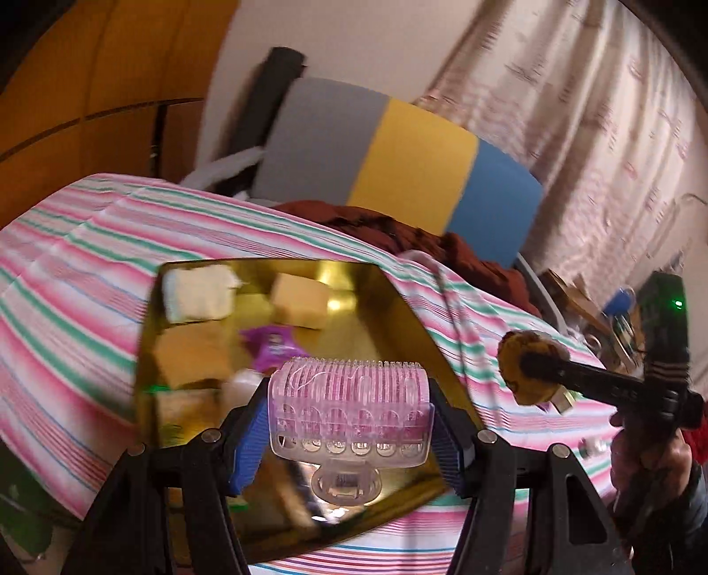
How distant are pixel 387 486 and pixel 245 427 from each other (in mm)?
182

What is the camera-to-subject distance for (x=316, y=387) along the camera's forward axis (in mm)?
104

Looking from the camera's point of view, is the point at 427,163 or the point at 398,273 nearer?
the point at 398,273

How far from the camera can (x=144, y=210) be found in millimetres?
373

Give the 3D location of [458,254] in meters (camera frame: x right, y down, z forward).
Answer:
(0.339, -0.165, 0.777)

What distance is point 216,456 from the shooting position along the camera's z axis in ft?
0.21

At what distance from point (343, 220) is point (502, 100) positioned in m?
0.97

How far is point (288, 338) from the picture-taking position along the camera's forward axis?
251 millimetres

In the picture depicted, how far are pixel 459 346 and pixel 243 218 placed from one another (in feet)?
1.37

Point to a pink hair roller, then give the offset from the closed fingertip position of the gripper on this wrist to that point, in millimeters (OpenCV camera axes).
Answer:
[350, 409], offset (1, 4, -31)

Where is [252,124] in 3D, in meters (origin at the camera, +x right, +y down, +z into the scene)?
(-0.393, -0.756, 0.880)

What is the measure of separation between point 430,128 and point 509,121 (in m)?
0.45

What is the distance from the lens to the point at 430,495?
163 millimetres

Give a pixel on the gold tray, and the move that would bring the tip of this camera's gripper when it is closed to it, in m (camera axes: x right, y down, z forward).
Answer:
(385, 319), offset (0.048, -0.022, 0.217)

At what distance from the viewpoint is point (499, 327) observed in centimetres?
46.8

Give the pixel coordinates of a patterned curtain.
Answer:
[597,111]

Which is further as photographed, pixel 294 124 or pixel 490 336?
pixel 294 124

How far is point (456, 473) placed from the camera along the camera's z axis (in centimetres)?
6.3

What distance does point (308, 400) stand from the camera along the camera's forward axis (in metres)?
0.10

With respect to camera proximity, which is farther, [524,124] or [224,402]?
[524,124]
